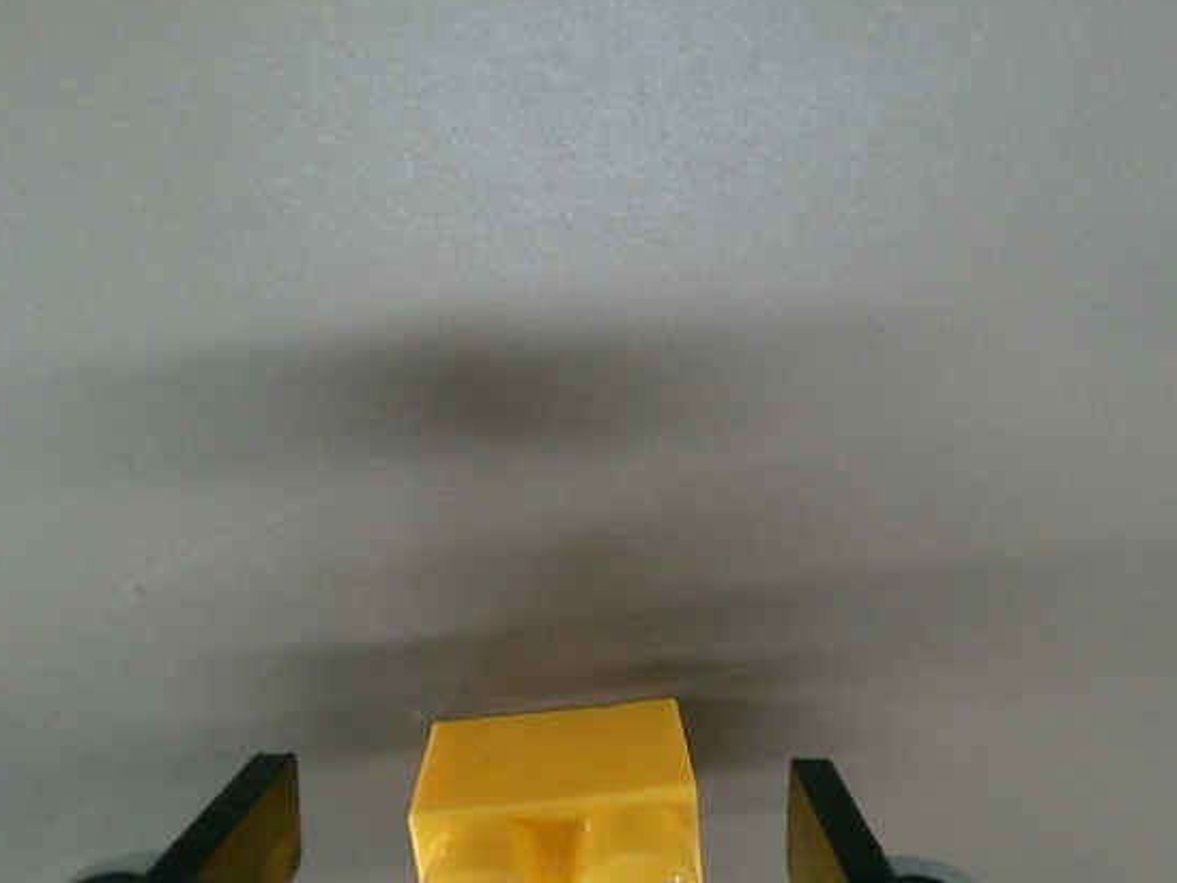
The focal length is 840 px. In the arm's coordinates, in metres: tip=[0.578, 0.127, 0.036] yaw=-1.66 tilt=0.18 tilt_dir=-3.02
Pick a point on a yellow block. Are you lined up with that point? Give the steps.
Yellow block: pixel (550, 774)
Spot straight below the gripper: (550, 666)
Offset right in the picture ≈ 0.000 m
Offset up in the picture ≈ -0.012 m
Picture right, in the arm's axes = (cos(yaw), sin(yaw)) = (cos(-1.66), sin(-1.66)) = (-0.089, -0.996)
Picture up, in the arm's axes = (-sin(yaw), cos(yaw)) = (0.996, -0.089)
Move = offset right * picture right + offset up * picture up = 0.000 * (-0.089, -0.996) + (-0.012) * (0.996, -0.089) = (-0.012, 0.001) m
New position = tip + move = (0.578, 0.127) + (-0.012, 0.001) = (0.566, 0.128) m
Distance to move = sqrt((-0.012)^2 + 0.001^2) = 0.012 m
Lined up (within 0.02 m)? 0.012 < 0.02, so yes
